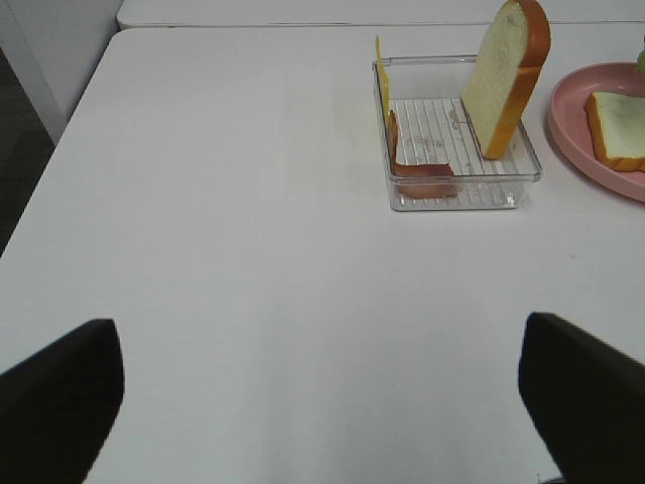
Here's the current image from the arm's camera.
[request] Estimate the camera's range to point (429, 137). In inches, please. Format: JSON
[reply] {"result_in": 21.2}
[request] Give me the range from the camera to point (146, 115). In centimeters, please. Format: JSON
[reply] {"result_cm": 56.0}
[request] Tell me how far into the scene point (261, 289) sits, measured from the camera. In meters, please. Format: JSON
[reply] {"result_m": 0.412}
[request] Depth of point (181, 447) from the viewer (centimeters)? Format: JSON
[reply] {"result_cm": 33.3}
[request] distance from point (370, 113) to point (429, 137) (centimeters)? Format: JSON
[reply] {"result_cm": 7.4}
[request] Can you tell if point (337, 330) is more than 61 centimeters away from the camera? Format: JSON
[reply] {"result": false}
